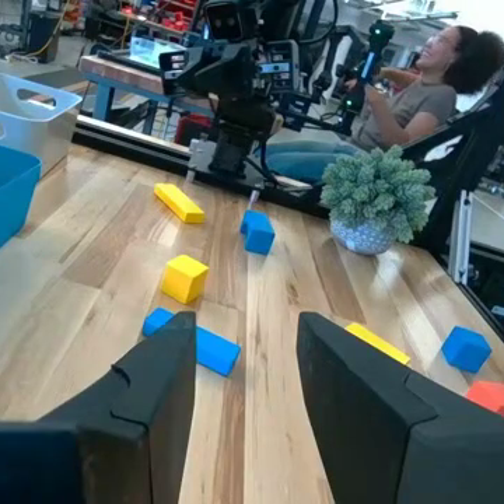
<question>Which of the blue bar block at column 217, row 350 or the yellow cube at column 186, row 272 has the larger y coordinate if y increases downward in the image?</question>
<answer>The blue bar block.</answer>
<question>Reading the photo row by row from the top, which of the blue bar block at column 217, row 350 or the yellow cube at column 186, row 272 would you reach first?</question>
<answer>The yellow cube.</answer>
